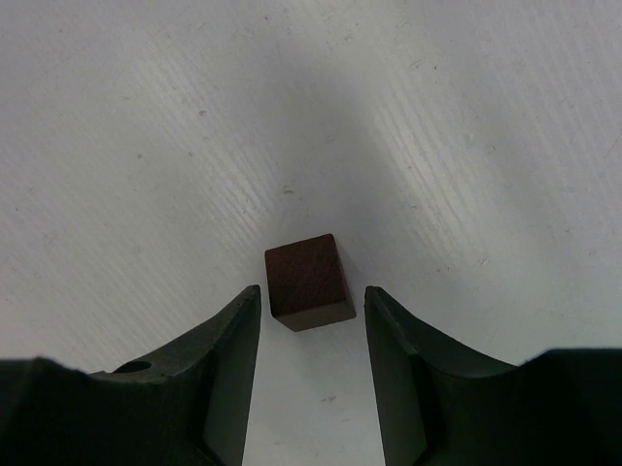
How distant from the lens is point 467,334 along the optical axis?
0.546 ft

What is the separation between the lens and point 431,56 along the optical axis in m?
0.133

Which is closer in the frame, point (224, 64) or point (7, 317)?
point (224, 64)

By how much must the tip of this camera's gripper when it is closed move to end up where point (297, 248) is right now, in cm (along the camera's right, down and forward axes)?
(-0.7, -1.4, 0.1)

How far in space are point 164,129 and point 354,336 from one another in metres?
0.116

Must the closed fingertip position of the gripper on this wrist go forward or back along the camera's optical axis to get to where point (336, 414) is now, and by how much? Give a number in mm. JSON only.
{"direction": "forward", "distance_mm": 35}

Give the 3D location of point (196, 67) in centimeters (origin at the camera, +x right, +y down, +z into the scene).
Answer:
(-4.4, -6.2, 13.7)

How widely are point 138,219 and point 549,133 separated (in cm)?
16.3

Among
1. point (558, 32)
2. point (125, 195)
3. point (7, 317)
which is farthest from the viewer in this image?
point (7, 317)

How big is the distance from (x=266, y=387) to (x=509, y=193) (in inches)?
5.39

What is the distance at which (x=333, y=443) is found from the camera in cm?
19.0

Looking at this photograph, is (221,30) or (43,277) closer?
(221,30)

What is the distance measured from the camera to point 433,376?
6.3 centimetres

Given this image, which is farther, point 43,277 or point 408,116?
point 43,277

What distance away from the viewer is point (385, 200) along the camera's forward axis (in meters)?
0.150

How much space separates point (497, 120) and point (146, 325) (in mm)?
170

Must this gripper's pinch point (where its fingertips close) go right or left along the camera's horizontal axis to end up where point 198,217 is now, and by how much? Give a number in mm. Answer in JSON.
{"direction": "left", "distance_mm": 48}

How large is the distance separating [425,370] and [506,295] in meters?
0.108

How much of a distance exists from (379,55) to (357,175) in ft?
0.140

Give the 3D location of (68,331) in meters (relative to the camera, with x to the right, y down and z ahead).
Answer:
(-0.117, 0.043, 0.177)

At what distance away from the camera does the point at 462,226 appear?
15.2 centimetres

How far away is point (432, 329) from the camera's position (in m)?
0.098

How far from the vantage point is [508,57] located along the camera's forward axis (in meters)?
0.132

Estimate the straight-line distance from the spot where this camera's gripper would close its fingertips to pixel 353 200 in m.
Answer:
0.036

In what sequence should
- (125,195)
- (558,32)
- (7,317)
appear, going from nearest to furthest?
(558,32) → (125,195) → (7,317)

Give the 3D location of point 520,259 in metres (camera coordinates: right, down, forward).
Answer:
(0.082, 0.008, 0.154)

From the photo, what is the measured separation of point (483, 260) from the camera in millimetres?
155
